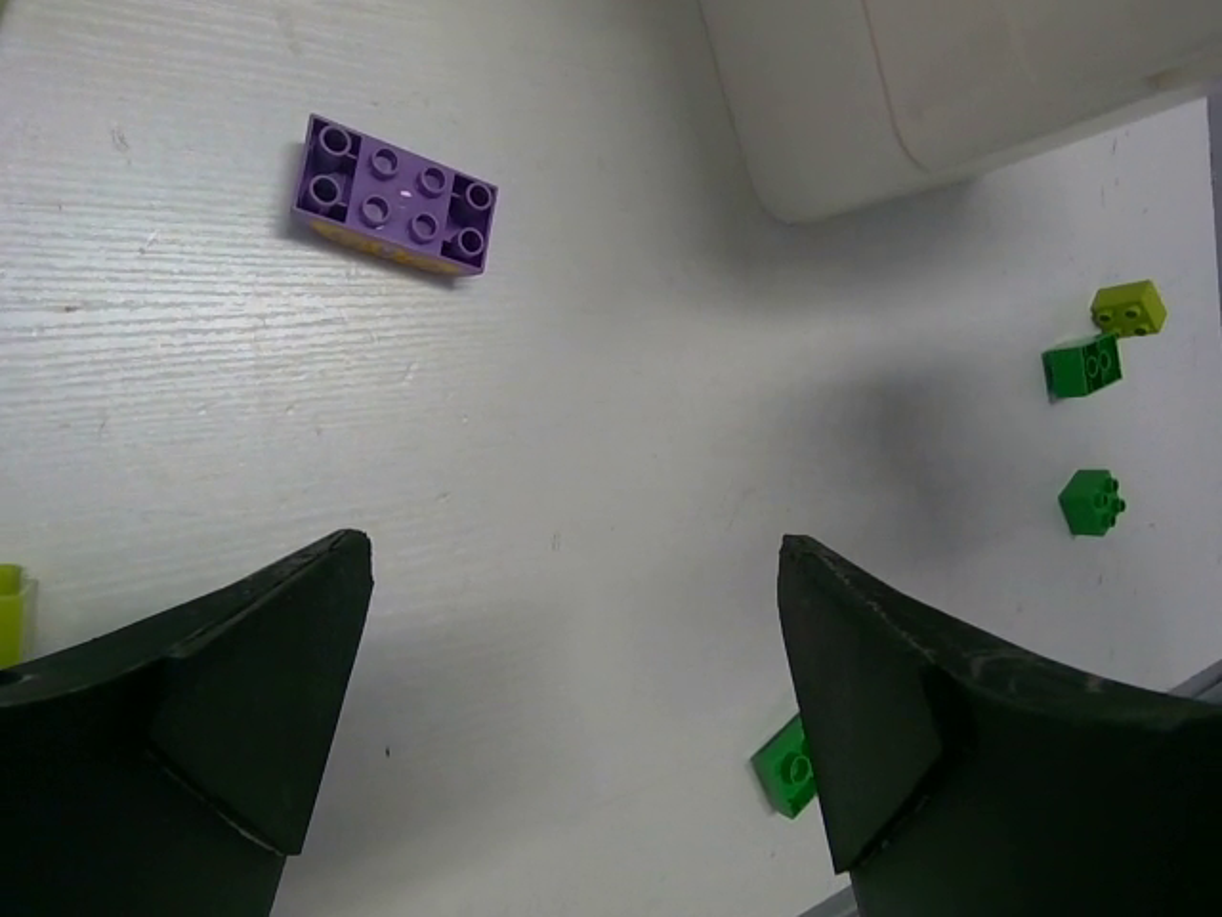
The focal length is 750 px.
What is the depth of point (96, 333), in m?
0.214
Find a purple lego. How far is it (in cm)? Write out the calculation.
Pixel: (379, 199)
Edge pixels: (303, 169), (488, 241)
Span in the image = sqrt((488 - 303)^2 + (241 - 169)^2) = 199 px
Real span: about 6.1 cm
Distance from the camera = focal length * real span / span in the image = 750 * 6.1 / 199 = 23.0 cm
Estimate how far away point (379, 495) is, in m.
0.256
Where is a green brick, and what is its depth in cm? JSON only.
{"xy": [1079, 367], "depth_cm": 45.9}
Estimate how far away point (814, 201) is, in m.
0.309
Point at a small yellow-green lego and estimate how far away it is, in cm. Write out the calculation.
Pixel: (1131, 310)
Edge pixels: (1124, 286), (1133, 335)
Span in the image = sqrt((1133 - 1124)^2 + (335 - 286)^2) = 50 px
Real span: about 3.3 cm
Distance from the camera = focal length * real span / span in the image = 750 * 3.3 / 50 = 49.5 cm
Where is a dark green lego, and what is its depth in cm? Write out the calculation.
Pixel: (783, 763)
Edge pixels: (774, 736), (799, 812)
Span in the image = sqrt((799 - 774)^2 + (812 - 736)^2) = 80 px
Real span: about 3.6 cm
Distance from the camera = focal length * real span / span in the image = 750 * 3.6 / 80 = 33.8 cm
